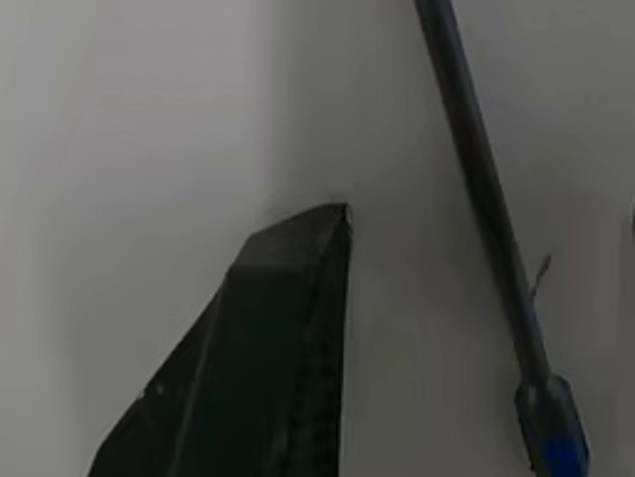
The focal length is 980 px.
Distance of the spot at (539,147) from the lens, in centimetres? The spot at (539,147) sits about 10.1 centimetres away.
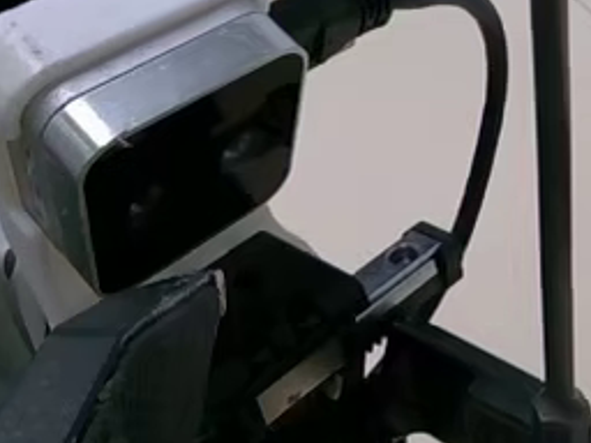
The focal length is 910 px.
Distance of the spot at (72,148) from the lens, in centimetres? The spot at (72,148) sits about 12.4 centimetres away.
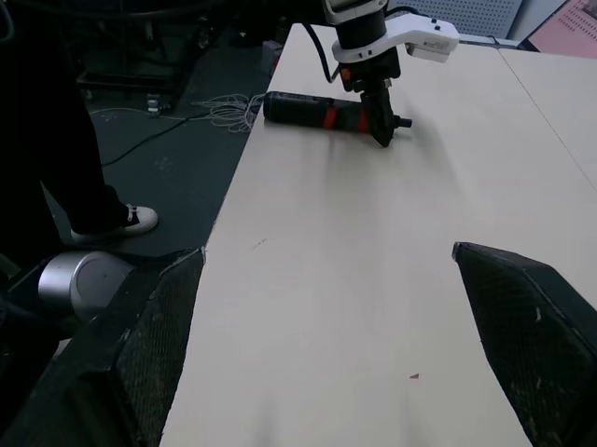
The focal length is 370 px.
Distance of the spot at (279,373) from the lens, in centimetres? The spot at (279,373) sits about 23.5 centimetres away.
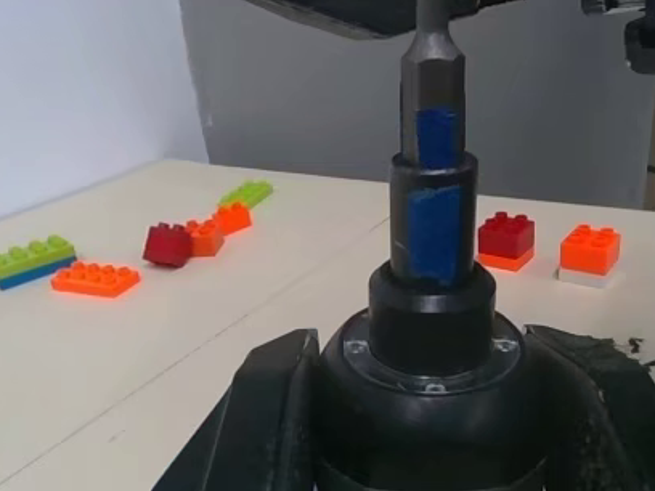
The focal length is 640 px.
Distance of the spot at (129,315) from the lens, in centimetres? The spot at (129,315) sits about 43.3 centimetres away.
